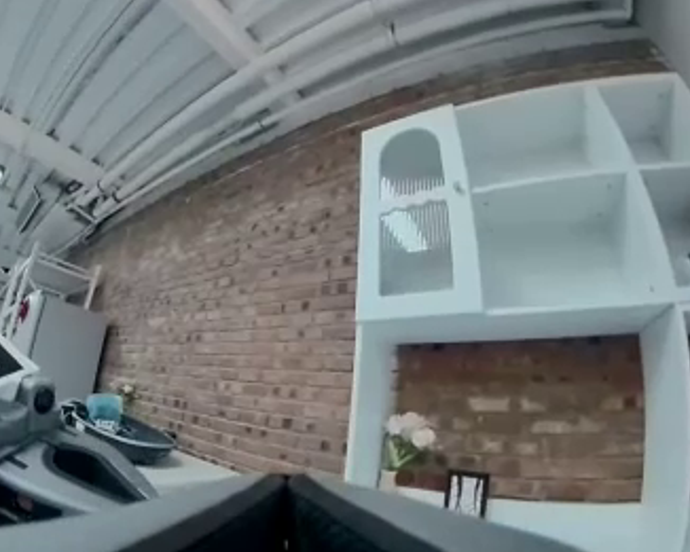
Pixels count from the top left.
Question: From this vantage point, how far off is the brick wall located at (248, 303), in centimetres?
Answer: 154.1

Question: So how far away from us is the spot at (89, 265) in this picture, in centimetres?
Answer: 296.6

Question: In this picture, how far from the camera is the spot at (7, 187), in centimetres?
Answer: 288.0

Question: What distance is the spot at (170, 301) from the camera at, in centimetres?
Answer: 188.7

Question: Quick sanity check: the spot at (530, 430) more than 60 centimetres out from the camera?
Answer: Yes.

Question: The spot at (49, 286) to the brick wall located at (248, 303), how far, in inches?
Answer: 117.7

